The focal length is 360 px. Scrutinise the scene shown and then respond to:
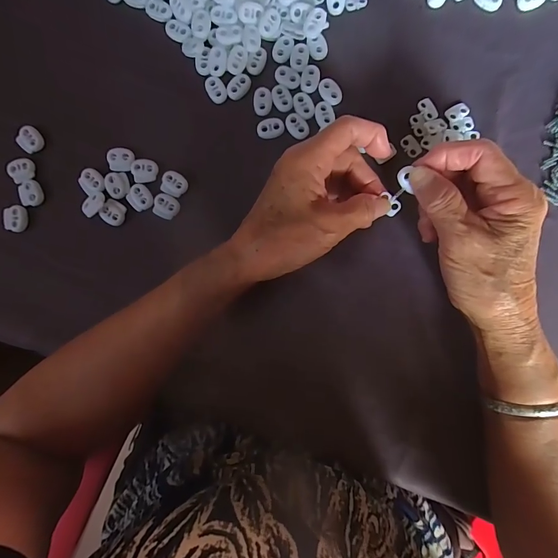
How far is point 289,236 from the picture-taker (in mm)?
225

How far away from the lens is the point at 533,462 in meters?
0.24

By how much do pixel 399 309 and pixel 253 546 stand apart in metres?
0.20

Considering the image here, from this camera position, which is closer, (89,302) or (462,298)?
(462,298)

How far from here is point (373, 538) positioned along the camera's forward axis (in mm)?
238

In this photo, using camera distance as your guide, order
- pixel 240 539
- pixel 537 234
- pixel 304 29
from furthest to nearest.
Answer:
pixel 304 29, pixel 537 234, pixel 240 539

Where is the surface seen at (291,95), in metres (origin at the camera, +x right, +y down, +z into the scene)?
(0.011, -0.153, 0.296)

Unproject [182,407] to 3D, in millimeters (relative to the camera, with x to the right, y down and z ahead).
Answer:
(-96, 128, 355)

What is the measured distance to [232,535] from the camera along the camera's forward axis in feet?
0.66

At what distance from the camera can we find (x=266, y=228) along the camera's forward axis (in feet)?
0.74

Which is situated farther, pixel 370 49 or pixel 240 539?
pixel 370 49

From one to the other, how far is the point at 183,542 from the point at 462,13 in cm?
42.9

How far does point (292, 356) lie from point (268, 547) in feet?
0.47

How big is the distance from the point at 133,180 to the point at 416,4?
0.28 m

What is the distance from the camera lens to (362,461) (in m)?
0.30

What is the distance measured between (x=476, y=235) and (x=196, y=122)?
554 mm

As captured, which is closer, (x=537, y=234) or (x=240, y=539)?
(x=240, y=539)

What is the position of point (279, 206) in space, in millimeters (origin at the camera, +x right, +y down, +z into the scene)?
(0, -47, 229)

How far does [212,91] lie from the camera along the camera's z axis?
0.978ft

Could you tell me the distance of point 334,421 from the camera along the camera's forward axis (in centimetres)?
30.6

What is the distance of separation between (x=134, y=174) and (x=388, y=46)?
0.24 meters

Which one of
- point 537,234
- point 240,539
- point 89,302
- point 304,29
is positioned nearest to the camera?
point 240,539

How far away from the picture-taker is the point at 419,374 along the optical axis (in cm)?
29.4
